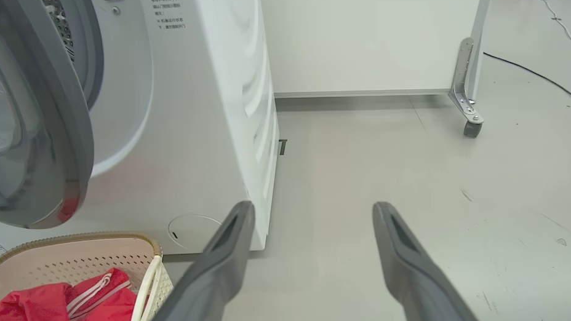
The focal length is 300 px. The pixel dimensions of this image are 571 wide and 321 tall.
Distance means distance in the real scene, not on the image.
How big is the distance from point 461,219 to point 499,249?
0.303 feet

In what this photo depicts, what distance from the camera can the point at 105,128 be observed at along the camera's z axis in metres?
0.42

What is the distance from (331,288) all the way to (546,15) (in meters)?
2.13

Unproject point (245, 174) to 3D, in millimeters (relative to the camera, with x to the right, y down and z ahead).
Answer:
(-59, 21, 450)

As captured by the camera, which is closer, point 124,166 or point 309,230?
point 124,166

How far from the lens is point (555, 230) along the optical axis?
560 mm

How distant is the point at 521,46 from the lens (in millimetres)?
1354

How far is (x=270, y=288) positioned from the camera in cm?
52.4

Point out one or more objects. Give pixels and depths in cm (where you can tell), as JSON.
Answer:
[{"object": "washer", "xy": [203, 85], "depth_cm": 35.8}, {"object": "door", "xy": [40, 147]}]

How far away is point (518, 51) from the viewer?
1313mm

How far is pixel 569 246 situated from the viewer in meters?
0.53

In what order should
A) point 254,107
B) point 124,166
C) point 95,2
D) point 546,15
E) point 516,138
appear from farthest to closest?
point 546,15, point 516,138, point 254,107, point 124,166, point 95,2

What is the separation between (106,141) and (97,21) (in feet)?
0.53

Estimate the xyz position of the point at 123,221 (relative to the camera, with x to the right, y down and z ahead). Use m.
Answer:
(-0.270, 0.101, 0.510)

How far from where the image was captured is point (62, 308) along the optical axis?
403 millimetres

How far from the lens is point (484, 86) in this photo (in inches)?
42.64

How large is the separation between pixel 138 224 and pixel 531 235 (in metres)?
0.73

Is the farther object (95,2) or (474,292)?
(474,292)
